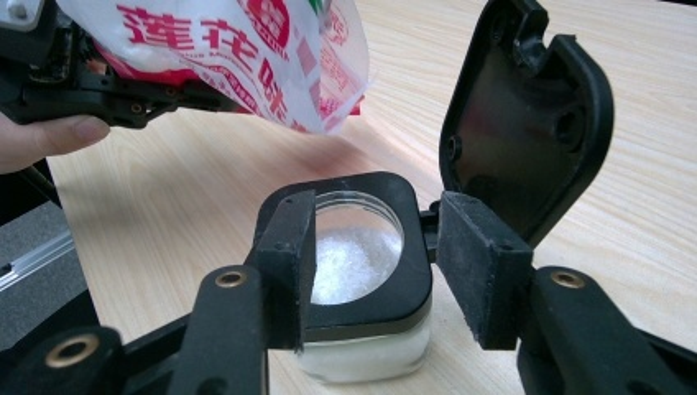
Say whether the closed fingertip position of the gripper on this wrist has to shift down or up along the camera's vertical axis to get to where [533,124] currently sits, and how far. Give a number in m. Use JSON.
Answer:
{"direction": "up", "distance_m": 0.027}

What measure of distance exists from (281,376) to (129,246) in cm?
16.9

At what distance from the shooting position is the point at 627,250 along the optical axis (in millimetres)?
210

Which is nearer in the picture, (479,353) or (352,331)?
(352,331)

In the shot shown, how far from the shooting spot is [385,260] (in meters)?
0.147

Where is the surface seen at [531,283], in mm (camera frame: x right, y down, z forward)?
(36, 17, 69)

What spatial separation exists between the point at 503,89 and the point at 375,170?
0.599 feet

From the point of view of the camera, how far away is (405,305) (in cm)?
12.7

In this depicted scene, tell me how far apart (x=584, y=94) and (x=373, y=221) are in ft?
0.342

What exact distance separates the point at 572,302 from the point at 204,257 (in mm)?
246

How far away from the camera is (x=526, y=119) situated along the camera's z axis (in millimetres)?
94

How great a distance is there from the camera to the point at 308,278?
0.283 ft

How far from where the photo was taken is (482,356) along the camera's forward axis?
0.188 m

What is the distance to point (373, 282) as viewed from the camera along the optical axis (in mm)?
140

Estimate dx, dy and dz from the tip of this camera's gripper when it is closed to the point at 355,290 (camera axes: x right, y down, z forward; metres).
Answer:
(-0.006, 0.028, 0.027)

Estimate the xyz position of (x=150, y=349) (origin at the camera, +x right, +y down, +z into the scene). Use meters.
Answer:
(-0.036, 0.027, 0.064)

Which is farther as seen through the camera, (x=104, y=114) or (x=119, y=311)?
(x=119, y=311)

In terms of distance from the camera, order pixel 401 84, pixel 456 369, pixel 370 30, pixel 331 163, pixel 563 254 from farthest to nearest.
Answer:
pixel 370 30 > pixel 401 84 > pixel 331 163 > pixel 563 254 > pixel 456 369

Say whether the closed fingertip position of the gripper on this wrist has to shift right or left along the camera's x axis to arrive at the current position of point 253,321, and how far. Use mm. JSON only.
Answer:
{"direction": "left", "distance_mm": 25}

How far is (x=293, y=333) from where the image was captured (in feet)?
0.254

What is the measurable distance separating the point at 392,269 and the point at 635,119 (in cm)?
26.3

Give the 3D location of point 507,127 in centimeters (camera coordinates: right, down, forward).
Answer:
(4.7, -2.1, 10.5)

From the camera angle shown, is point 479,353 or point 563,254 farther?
point 563,254

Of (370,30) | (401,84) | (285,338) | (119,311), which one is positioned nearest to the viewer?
(285,338)

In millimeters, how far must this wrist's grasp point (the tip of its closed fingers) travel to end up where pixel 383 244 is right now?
44

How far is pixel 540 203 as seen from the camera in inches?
3.45

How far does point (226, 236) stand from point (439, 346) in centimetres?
16.9
